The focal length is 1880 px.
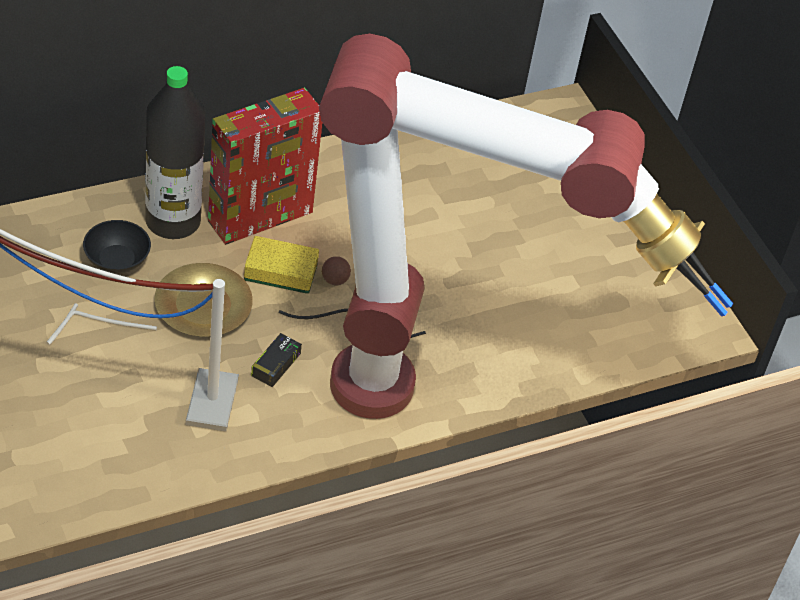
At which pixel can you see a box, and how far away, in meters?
(276, 360), 2.797 meters

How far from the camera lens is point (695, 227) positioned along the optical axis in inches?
97.67

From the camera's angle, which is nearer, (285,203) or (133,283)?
(133,283)

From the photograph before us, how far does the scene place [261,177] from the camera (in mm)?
2902

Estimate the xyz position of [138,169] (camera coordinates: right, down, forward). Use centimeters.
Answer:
(-46.0, -23.0, 331.7)

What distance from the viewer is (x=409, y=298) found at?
265.0 centimetres

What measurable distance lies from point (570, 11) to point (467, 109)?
2110 millimetres

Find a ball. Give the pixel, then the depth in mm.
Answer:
(336, 270), 2908 mm

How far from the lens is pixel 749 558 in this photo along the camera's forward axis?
2996 millimetres

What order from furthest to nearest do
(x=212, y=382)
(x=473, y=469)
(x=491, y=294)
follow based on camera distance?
(x=491, y=294), (x=212, y=382), (x=473, y=469)

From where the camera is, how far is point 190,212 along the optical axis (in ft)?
9.637

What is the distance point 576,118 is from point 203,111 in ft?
2.432

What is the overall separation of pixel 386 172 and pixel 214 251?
0.587m

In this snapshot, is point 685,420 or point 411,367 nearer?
point 685,420

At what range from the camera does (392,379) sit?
2.762 meters

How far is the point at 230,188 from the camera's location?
113.33 inches

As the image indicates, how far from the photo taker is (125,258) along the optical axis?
2.925 meters

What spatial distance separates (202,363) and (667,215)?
0.760 m

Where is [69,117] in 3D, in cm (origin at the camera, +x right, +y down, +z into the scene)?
(-55.4, -30.6, 315.9)
